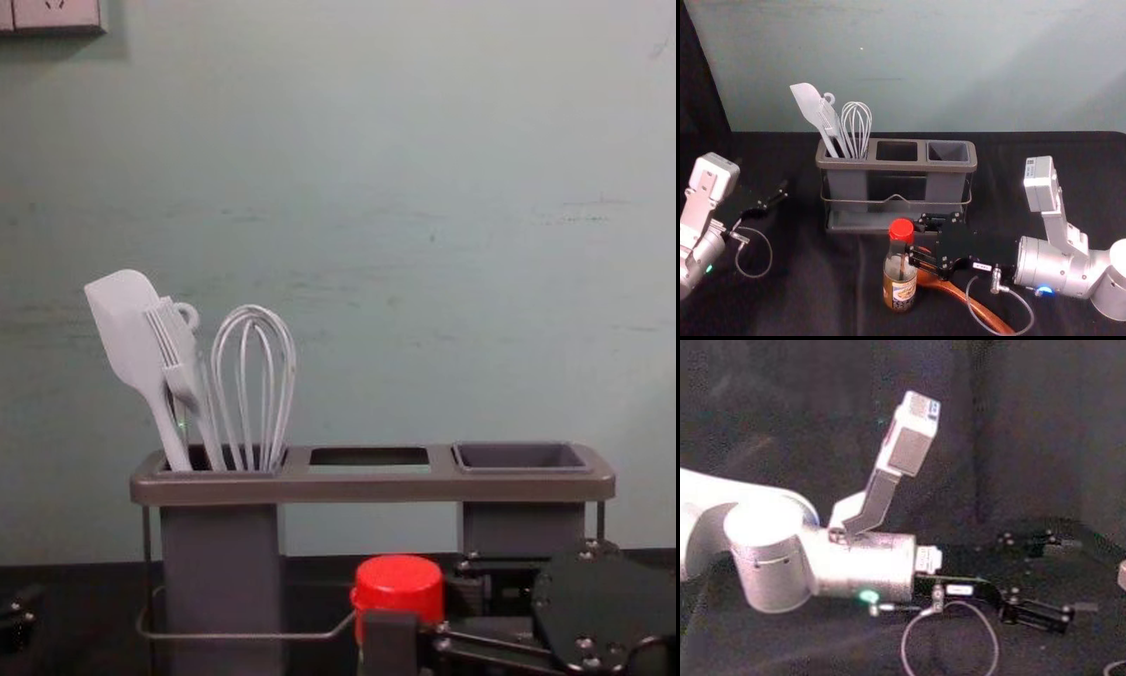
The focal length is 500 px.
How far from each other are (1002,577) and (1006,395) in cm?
45.9

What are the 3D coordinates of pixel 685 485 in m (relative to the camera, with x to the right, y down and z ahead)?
(-0.179, -0.017, 0.435)

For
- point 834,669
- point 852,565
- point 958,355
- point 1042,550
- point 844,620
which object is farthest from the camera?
point 958,355

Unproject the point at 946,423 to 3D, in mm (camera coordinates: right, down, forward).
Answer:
(68, -130, 790)

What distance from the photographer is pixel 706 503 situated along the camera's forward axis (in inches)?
16.74

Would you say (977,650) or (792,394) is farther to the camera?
(792,394)

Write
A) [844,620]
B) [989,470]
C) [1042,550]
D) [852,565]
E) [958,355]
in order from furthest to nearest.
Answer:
[989,470]
[958,355]
[844,620]
[1042,550]
[852,565]

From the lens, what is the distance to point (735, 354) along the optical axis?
74.9cm

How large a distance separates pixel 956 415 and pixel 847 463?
186mm

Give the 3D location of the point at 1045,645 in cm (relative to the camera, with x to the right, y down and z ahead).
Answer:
(14.6, 14.1, 49.2)

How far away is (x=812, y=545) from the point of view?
39.7 cm

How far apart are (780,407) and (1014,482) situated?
1.264 feet

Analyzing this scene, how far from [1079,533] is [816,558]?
53.2cm

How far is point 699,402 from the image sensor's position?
772mm

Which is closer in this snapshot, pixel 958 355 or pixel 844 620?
pixel 844 620

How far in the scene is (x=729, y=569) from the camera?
0.715 metres

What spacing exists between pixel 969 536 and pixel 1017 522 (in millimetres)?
87

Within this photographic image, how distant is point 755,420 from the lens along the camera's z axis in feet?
2.557

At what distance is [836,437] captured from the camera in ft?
2.589

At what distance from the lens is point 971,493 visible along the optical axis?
83.6 cm

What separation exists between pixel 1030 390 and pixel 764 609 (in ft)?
1.813

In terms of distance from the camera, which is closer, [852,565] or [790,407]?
[852,565]

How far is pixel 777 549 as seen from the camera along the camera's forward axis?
386 mm
